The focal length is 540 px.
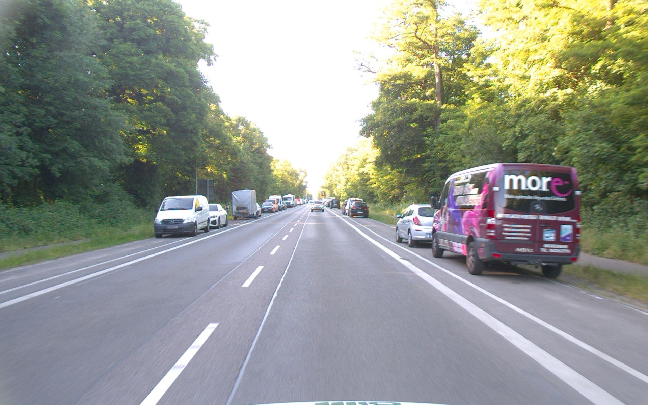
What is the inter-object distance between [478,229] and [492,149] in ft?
60.6

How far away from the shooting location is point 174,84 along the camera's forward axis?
40.8 meters

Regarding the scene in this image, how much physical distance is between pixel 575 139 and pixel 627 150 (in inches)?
88.5

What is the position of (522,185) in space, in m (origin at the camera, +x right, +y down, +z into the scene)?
(3.89, -0.27, 10.95)

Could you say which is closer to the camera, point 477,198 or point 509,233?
point 509,233

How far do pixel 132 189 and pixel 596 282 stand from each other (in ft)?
129

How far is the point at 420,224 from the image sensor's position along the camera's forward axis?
1896 cm

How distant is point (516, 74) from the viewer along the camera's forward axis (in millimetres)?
27484

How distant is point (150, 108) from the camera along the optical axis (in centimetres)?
4013

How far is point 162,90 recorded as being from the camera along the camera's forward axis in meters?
40.2

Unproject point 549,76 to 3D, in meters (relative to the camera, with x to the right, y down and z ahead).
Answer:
(10.67, -5.68, 26.37)

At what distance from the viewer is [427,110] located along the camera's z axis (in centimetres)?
4576

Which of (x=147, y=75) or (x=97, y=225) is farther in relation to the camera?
(x=147, y=75)

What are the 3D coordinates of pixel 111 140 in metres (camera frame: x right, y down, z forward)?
(-12.60, -3.26, 31.55)

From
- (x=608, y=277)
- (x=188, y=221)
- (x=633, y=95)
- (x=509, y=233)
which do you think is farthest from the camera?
(x=188, y=221)

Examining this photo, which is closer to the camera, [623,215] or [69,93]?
[623,215]

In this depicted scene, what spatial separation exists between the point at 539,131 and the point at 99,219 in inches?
960

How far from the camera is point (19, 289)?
10173 mm

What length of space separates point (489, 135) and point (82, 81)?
71.2 ft

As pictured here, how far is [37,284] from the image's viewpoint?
10838 millimetres

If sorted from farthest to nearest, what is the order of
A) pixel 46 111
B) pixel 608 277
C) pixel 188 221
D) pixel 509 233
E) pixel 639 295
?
pixel 46 111
pixel 188 221
pixel 608 277
pixel 509 233
pixel 639 295

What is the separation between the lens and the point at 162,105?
4011 cm

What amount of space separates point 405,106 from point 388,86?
260 centimetres
